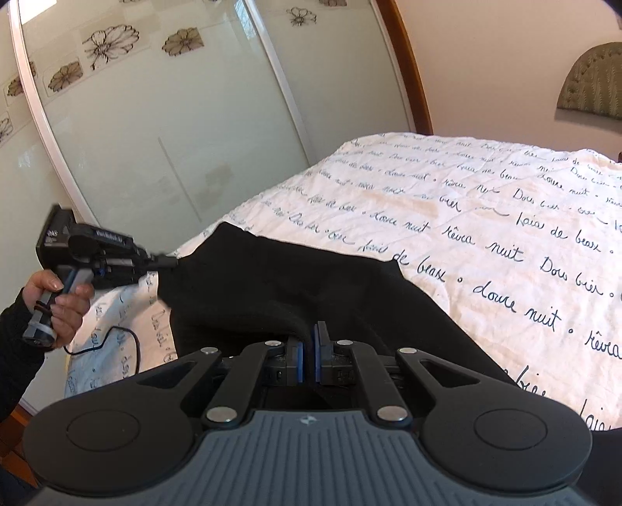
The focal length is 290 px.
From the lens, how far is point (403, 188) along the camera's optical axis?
0.449 metres

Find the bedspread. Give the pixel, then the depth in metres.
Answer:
(486, 218), 0.315 metres

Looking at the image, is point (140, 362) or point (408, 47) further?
point (408, 47)

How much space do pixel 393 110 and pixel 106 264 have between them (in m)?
1.424

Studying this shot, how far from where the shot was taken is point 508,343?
18.6 cm

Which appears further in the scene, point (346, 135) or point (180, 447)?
point (346, 135)

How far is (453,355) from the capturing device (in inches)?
7.51

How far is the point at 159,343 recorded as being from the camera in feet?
1.076

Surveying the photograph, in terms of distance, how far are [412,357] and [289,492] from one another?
58 millimetres

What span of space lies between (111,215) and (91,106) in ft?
1.108

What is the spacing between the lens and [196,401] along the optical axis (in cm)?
6.4

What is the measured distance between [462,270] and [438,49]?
1411 millimetres

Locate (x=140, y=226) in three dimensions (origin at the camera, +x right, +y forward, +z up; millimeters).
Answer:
(-500, 757, 104)

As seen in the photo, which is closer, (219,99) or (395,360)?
(395,360)

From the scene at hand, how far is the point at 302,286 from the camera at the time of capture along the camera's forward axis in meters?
0.319

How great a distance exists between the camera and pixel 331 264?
0.323m

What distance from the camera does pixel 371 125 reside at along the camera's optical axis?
3.995 feet

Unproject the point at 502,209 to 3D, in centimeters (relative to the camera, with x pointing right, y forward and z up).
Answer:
(25.5, 31.6, 6.9)
